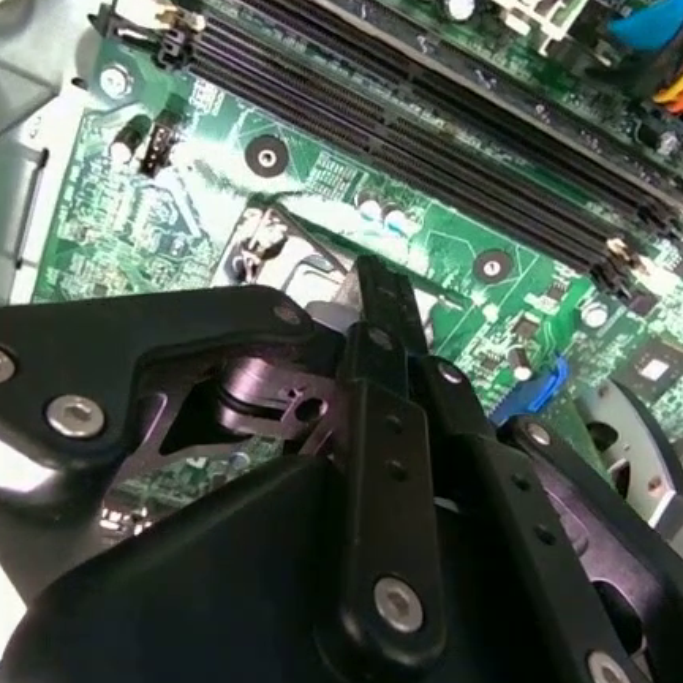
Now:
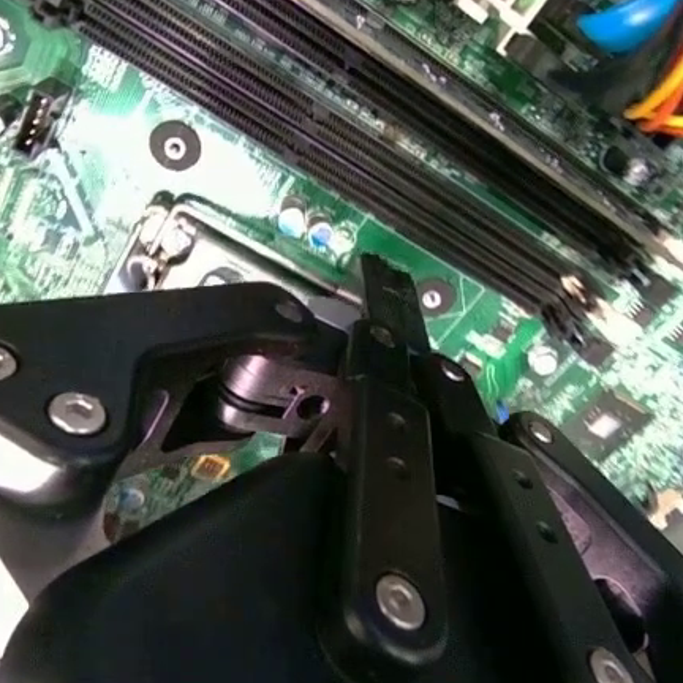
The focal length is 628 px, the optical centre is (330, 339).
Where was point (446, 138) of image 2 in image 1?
[498, 129]
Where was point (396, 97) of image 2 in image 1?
[453, 99]
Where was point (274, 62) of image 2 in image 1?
[347, 79]
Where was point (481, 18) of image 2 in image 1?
[524, 31]
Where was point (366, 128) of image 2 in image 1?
[428, 127]
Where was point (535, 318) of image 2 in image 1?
[585, 277]
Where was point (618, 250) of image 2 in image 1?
[656, 212]
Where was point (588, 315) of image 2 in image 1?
[633, 271]
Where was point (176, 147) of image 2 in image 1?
[268, 157]
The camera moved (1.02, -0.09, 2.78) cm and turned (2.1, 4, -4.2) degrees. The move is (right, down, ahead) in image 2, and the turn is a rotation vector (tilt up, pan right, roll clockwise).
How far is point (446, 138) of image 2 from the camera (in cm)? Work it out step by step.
Same point in image 1: (498, 129)
Lens distortion: small
With the camera's turn undone = (498, 129) rotated by (-2.1, -4, 4.2) degrees = (464, 168)
Parallax in y = 168 - 138 = 30 px
Pixels from centre = 168 - 339 = -171 px
Depth = (focal length * move down - pixels from centre * move ahead) / parallax = (628 * (-0.09) - (-171) * 2.78) / 30 = (-56.52 - (-475.38)) / 30 = 418.86 / 30 = 14.0 cm
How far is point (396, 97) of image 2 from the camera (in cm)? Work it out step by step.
Same point in image 1: (453, 99)
Lens distortion: small
With the camera's turn undone = (453, 99) rotated by (-2.1, -4, 4.2) degrees = (423, 135)
Parallax in y = 135 - 97 = 38 px
Pixels from centre = 135 - 339 = -204 px
Depth = (focal length * move down - pixels from centre * move ahead) / parallax = (628 * (-0.09) - (-204) * 2.78) / 38 = (-56.52 - (-567.12)) / 38 = 510.6 / 38 = 13.4 cm
